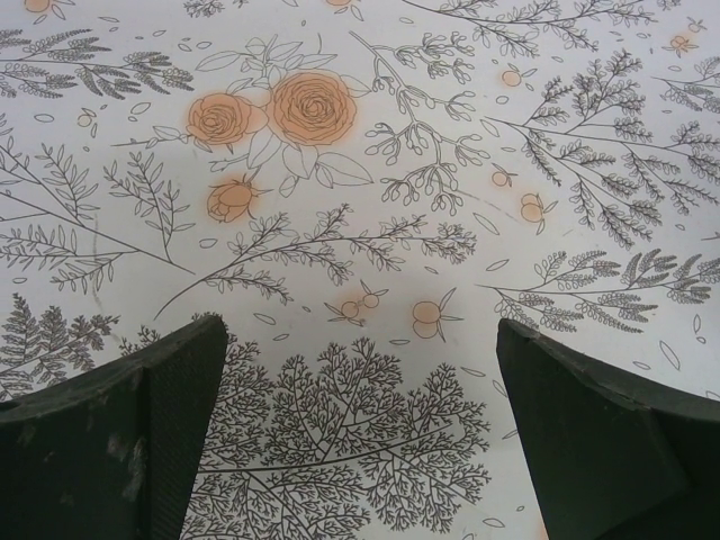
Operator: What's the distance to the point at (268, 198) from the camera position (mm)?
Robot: That's 186 millimeters.
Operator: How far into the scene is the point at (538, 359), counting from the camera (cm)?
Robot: Estimated at 11.2 centimeters.
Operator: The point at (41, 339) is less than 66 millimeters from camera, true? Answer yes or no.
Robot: No.
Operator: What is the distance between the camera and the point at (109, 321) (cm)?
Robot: Depth: 16.7 centimeters.
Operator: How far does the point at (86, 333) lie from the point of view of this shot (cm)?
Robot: 16.5 centimeters from the camera.
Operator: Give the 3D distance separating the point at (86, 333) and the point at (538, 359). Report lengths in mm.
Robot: I'd say 158 millimeters.
